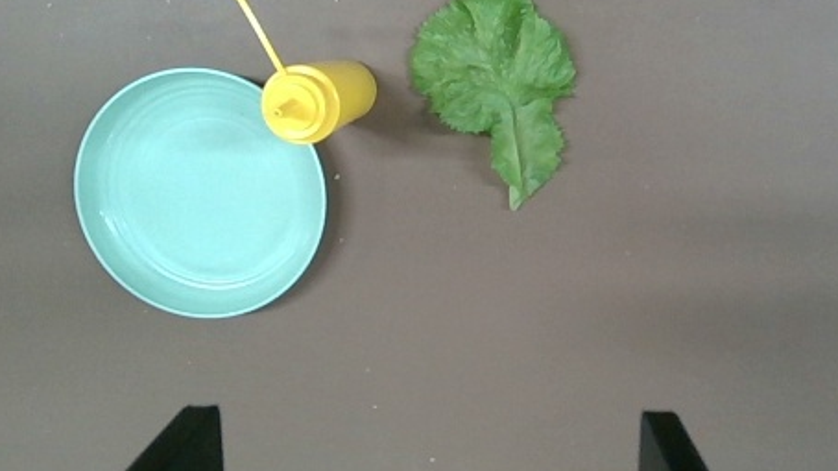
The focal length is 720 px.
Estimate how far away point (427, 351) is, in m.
0.595
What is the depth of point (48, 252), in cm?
59.0
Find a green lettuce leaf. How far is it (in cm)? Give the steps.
Pixel: (490, 61)
Edge pixels: (445, 7), (561, 151)
Apparent span = √((561 - 445)² + (151 - 7)²) = 185 px
Actual span ≈ 14.1 cm
Depth = focal length · actual span / apparent span = 720 · 14.1 / 185 = 54.9 cm
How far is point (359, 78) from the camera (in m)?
0.505
